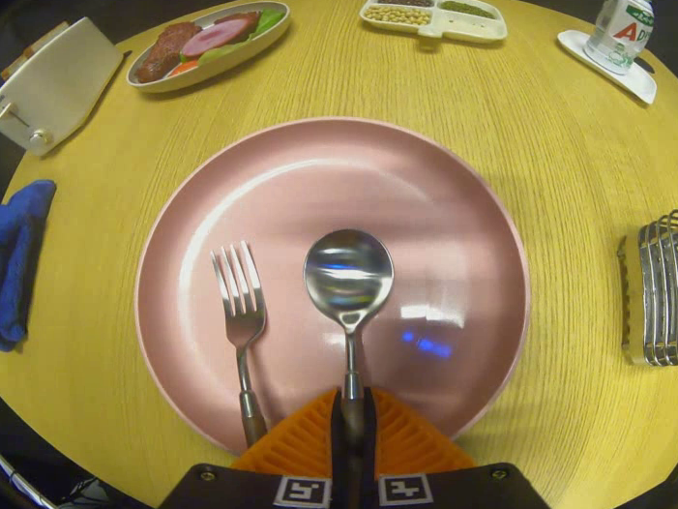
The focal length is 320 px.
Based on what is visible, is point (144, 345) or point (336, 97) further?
point (336, 97)

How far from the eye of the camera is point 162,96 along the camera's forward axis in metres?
0.254

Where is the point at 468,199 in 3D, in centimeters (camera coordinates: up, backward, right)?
(3.3, -15.3, 6.7)

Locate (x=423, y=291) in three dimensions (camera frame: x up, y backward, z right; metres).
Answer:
(-0.021, -0.154, 0.042)

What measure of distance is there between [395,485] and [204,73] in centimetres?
34.3

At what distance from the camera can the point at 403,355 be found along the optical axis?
0.145 m

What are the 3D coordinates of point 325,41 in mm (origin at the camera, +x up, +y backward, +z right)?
(241, -244, -17)

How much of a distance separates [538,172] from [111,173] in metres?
0.343

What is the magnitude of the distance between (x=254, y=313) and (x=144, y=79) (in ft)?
1.079

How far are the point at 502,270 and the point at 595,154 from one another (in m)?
0.153

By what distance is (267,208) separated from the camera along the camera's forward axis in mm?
180

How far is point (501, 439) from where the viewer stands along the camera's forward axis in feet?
0.413

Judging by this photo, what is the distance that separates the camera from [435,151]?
15.6 centimetres

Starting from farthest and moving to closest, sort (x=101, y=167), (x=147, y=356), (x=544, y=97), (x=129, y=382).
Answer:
1. (x=101, y=167)
2. (x=544, y=97)
3. (x=129, y=382)
4. (x=147, y=356)

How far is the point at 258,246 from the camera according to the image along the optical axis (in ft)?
0.573

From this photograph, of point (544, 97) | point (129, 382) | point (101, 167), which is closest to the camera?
point (129, 382)

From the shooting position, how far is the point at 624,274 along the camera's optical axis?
0.465 ft

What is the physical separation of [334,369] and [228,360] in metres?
0.058

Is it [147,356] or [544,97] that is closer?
[147,356]

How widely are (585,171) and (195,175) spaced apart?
0.843ft

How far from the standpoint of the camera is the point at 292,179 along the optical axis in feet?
0.601

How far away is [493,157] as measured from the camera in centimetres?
17.9

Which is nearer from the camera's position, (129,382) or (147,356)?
(147,356)
